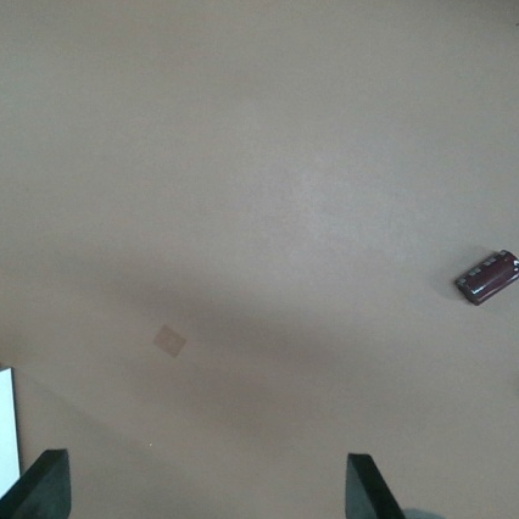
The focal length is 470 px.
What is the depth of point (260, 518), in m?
0.501
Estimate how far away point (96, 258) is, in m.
0.495
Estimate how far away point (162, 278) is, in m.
0.490
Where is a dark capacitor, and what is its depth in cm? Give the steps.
Location: (501, 268)
Edges: (463, 294), (517, 258)
Size in the image = sqrt((517 - 463)**2 + (294 - 258)**2) = 65 px
Actual size ~ 5.6 cm
Depth = focal length * actual size / size in the image = 470 * 5.6 / 65 = 40.5 cm
